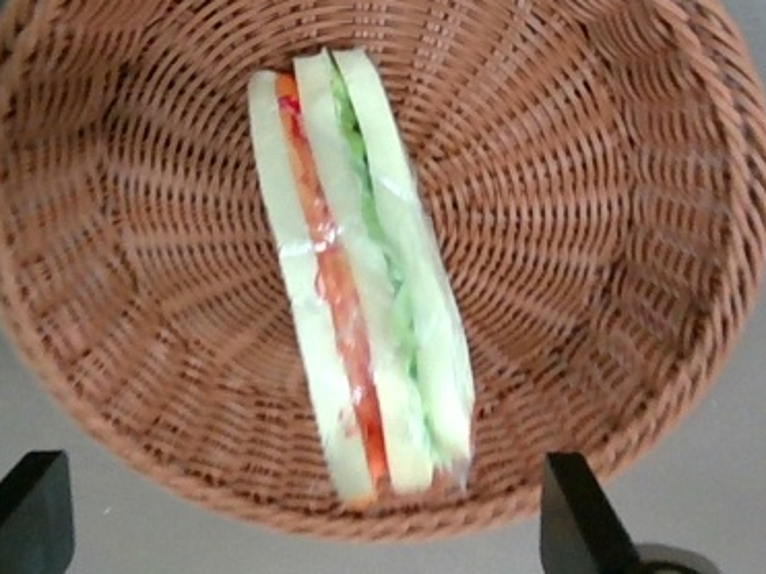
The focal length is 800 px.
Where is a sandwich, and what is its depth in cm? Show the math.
Location: (378, 329)
Opposite edges: (314, 54), (416, 492)
Span in the image = √((416 − 314)² + (492 − 54)²) = 450 px
True span ≈ 15.1 cm
Distance from the camera = focal length × true span ÷ span in the image = 800 × 15.1 ÷ 450 = 26.8 cm
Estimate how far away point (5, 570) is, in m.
0.12
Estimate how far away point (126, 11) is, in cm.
28.7
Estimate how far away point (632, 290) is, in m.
0.33
